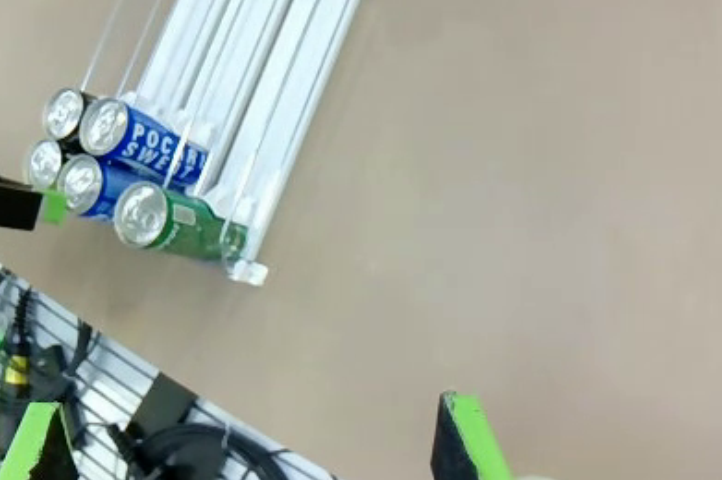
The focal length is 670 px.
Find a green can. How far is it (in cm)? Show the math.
Location: (152, 216)
Edges: (175, 251), (185, 196)
Size in the image = √((185 − 175)² + (251 − 196)²) = 56 px
Real size ≈ 4.4 cm
Distance = focal length × real size / size in the image = 670 × 4.4 / 56 = 52.6 cm
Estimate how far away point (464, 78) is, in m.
0.564
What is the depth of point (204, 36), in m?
0.698
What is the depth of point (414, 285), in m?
0.553
